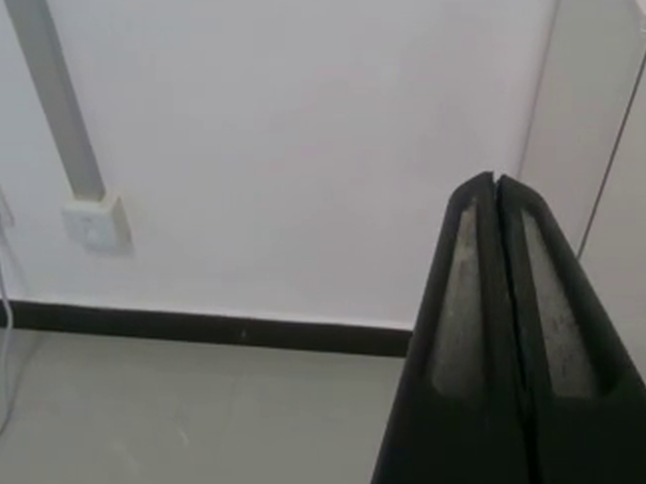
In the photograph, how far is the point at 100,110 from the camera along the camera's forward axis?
0.907 meters

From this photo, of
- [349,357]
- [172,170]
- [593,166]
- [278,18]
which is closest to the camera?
[593,166]

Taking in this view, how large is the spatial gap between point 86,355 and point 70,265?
0.170 m

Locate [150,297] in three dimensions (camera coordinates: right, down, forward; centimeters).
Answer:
(-27.9, 9.2, 114.6)

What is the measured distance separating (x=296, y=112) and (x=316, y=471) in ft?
1.838

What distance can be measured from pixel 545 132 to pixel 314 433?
0.632m

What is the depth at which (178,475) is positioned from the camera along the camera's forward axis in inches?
41.37

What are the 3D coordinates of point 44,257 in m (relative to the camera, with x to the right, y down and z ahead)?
(-0.429, 0.024, 1.113)

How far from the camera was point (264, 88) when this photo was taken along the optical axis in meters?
0.847

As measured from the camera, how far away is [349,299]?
109.4 cm

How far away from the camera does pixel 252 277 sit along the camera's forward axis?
108.4cm

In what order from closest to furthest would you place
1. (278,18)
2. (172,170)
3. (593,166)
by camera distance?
(593,166)
(278,18)
(172,170)

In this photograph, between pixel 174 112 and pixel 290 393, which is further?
pixel 290 393

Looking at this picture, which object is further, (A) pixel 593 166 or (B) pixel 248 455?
(B) pixel 248 455

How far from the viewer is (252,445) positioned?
3.523 ft

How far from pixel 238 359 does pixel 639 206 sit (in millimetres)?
805

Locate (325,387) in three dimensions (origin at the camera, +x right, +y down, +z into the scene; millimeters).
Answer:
(9, 249, 1132)

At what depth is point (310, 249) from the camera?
3.370ft

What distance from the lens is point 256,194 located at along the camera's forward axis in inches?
38.07

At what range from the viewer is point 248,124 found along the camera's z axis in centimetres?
88.7

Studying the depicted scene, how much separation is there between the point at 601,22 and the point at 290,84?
423 mm

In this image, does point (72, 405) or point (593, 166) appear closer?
point (593, 166)

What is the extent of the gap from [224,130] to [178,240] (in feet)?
0.741
